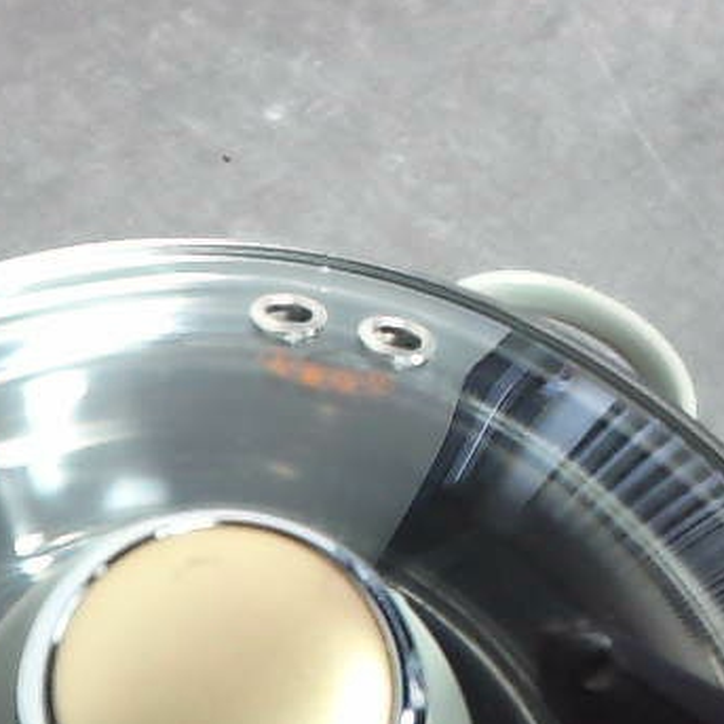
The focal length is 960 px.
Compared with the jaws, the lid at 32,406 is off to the left.
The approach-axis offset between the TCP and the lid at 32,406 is 9.3cm.
